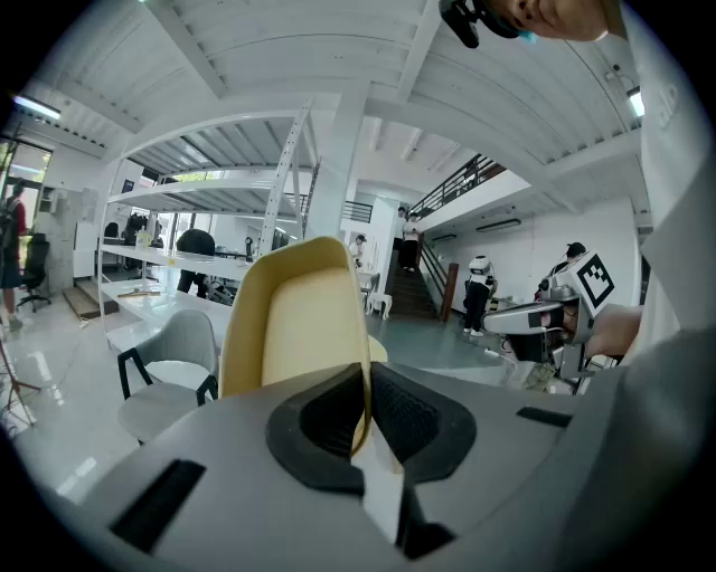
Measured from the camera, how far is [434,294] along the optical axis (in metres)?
4.304

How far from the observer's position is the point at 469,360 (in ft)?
5.618

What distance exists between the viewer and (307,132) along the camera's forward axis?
0.798 metres

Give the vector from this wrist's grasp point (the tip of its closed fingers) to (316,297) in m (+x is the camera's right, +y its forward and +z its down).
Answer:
(-0.050, 0.050, -0.039)

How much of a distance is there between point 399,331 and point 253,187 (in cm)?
247.0

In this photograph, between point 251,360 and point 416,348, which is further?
point 416,348

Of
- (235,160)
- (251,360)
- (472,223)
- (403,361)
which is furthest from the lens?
(472,223)

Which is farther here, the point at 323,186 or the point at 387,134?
the point at 387,134

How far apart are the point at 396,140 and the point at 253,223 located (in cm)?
600.9

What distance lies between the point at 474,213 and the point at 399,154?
4577 mm

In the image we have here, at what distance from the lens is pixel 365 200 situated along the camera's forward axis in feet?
20.780

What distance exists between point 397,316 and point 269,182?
309.0 cm

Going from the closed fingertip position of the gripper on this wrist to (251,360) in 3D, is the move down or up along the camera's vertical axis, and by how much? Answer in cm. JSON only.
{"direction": "down", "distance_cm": 2.5}

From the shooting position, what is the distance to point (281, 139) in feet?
2.737

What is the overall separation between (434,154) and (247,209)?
697.8cm

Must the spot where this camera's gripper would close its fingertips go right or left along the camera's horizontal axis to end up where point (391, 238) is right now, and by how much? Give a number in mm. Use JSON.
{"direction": "right", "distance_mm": 593}

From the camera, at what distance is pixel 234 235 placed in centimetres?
474.1

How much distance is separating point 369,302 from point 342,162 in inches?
98.76

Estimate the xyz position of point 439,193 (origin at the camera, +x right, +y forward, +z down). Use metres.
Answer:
(2.480, 4.634, -2.800)

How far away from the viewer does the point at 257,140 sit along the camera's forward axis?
0.811 meters

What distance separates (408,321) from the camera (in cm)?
307.9

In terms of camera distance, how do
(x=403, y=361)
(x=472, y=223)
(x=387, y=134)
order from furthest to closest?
(x=387, y=134), (x=472, y=223), (x=403, y=361)

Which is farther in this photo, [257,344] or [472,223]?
[472,223]

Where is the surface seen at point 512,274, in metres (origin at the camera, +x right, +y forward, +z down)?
(3.172, 2.789, -0.185)

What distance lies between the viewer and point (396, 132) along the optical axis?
4.662m

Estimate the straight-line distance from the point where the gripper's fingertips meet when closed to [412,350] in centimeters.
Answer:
204.3

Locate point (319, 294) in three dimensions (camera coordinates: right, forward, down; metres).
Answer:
(-0.039, 0.160, 0.011)
